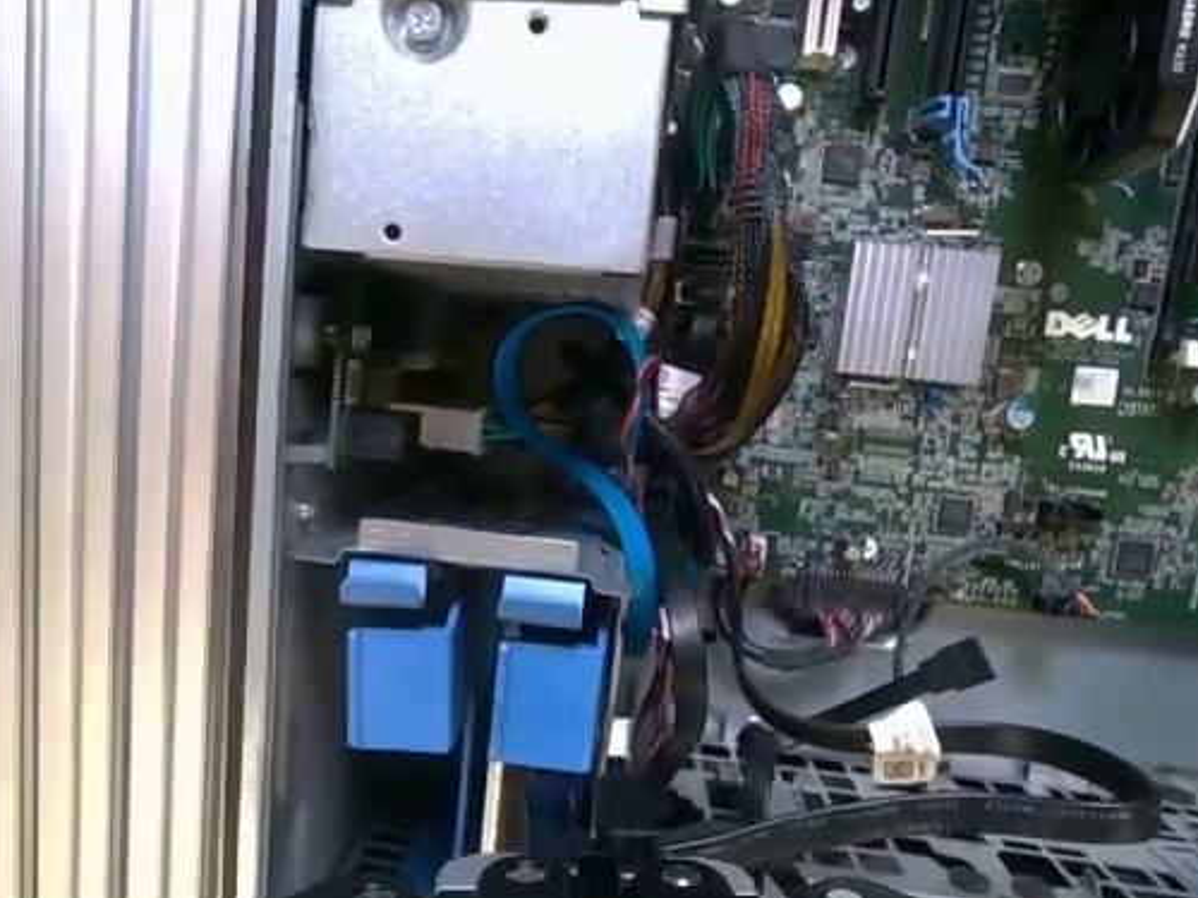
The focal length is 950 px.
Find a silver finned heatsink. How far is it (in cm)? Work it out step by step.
Pixel: (918, 314)
Edges: (847, 304), (989, 320)
Apparent size = √((989 - 847)² + (320 - 304)²) = 143 px
Real size ≈ 4.2 cm
Distance from the camera = focal length · real size / apparent size = 950 · 4.2 / 143 = 27.9 cm
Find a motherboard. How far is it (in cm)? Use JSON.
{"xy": [1088, 427], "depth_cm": 29.6}
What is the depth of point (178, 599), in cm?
36.1
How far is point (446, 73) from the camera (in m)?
0.164
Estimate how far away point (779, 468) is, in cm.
30.9
